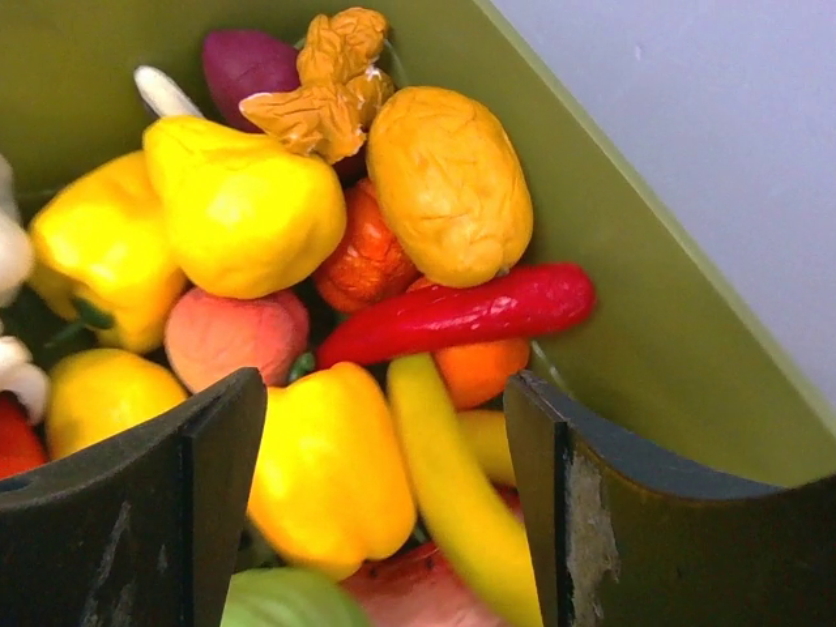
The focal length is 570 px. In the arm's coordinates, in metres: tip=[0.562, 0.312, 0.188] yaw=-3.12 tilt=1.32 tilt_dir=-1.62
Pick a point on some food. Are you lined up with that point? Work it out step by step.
Food: at (331, 499)
Spot straight below the gripper: (337, 447)
Error right in the image ≈ -0.001 m
Error up in the image ≈ -0.019 m
Image right, in the arm's axes = (cos(yaw), sin(yaw)) = (cos(-3.12), sin(-3.12)) = (-1.000, -0.022)
Image up, in the arm's axes = (-sin(yaw), cos(yaw)) = (0.022, -1.000)
Move = error right * image right + error up * image up = -0.001 * (-1.000, -0.022) + (-0.019) * (0.022, -1.000) = (0.001, 0.019) m
New position = tip + move = (0.562, 0.312) + (0.001, 0.019) = (0.563, 0.331) m
Length of the move = sqrt(0.001^2 + 0.019^2) = 0.019 m
Lined up (within 0.02 m)? 0.019 < 0.02, so yes
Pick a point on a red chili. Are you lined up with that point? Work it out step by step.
Red chili: at (530, 303)
Spot straight below the gripper: (337, 447)
Error right in the image ≈ 0.071 m
Error up in the image ≈ 0.055 m
Image right, in the arm's axes = (cos(yaw), sin(yaw)) = (cos(-3.12), sin(-3.12)) = (-1.000, -0.022)
Image up, in the arm's axes = (-sin(yaw), cos(yaw)) = (0.022, -1.000)
Move = error right * image right + error up * image up = 0.071 * (-1.000, -0.022) + 0.055 * (0.022, -1.000) = (-0.070, -0.057) m
New position = tip + move = (0.562, 0.312) + (-0.070, -0.057) = (0.492, 0.255) m
Length of the move = sqrt((-0.070)^2 + (-0.057)^2) = 0.090 m
Lined up (within 0.02 m)? 0.090 >= 0.02, so no
